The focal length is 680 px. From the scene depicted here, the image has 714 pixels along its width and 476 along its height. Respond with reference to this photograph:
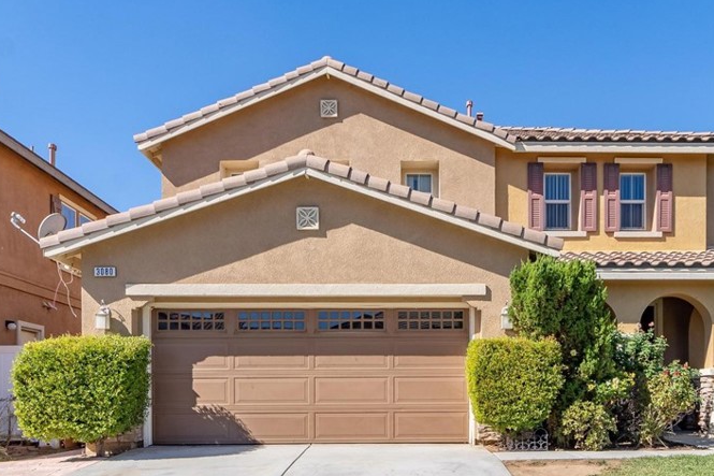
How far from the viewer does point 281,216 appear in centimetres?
1176

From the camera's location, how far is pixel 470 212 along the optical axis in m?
11.4

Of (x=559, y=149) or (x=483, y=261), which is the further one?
(x=559, y=149)

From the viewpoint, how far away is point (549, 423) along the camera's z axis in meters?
11.0

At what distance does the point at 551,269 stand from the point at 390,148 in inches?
246

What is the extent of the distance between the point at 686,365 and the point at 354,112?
9.35 meters

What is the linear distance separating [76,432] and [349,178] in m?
5.77

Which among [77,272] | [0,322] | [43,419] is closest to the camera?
[43,419]

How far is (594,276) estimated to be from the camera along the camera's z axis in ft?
36.2

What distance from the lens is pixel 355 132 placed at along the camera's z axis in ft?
52.7

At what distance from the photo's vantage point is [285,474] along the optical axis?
9233 mm

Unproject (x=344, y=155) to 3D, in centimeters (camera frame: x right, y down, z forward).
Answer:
(-29, -193, 1603)

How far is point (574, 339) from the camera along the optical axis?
10.9m

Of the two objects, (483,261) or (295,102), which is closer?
(483,261)

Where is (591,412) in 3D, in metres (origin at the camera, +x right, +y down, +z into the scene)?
(3.78, 2.80, 10.72)

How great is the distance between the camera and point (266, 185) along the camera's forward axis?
457 inches

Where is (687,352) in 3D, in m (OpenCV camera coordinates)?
(7.98, 2.77, 15.93)

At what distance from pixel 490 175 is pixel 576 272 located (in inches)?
212

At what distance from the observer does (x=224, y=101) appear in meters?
15.8

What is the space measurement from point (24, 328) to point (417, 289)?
33.9 ft

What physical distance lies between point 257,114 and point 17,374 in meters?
7.97

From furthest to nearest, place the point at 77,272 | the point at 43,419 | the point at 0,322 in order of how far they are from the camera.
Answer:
the point at 0,322
the point at 77,272
the point at 43,419

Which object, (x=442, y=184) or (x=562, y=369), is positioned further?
(x=442, y=184)
